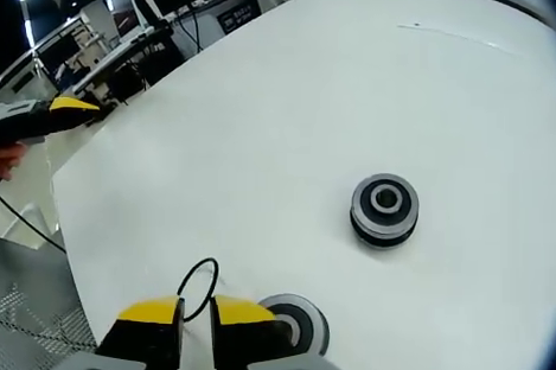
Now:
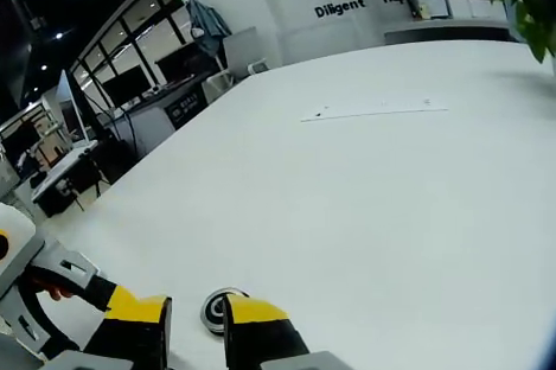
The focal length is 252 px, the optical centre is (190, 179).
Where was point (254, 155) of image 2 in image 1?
[354, 44]
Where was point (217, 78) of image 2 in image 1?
out of view
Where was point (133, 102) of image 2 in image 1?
[180, 11]
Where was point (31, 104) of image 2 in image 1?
[69, 20]
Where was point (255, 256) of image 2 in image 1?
[396, 142]
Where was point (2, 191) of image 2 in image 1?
hidden
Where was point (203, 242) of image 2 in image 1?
[318, 119]
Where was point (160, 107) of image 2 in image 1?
[212, 14]
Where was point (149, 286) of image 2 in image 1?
[246, 171]
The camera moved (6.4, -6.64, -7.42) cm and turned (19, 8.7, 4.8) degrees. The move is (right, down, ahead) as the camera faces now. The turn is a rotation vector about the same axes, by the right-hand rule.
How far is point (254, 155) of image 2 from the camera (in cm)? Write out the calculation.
Match in image 1: (354, 44)
Lens distortion: too large to triangulate
Depth by eye ≈ 41.9 cm
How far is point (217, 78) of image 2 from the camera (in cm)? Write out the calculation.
Match in image 1: out of view, so can't triangulate
Depth by eye ≈ 230.1 cm
